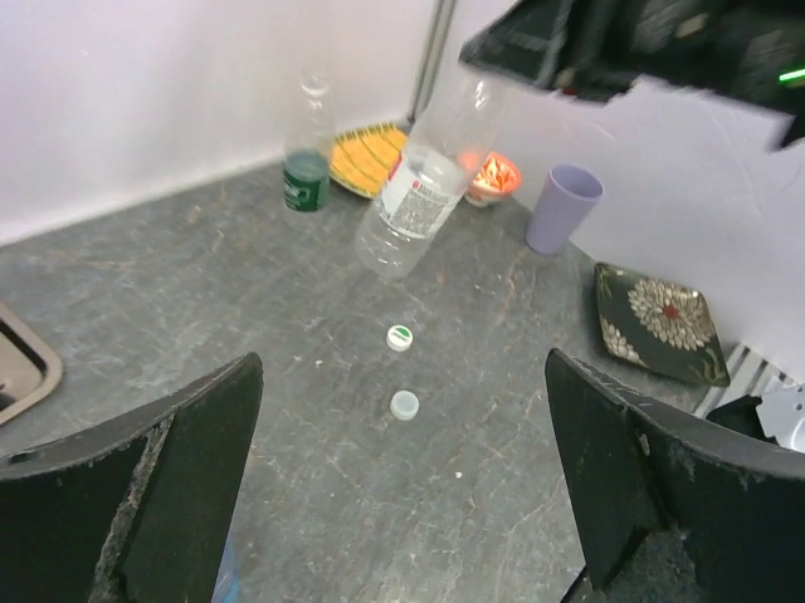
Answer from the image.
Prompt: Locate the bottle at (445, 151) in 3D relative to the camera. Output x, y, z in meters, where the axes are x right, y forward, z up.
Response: [0.027, 0.375, 0.116]

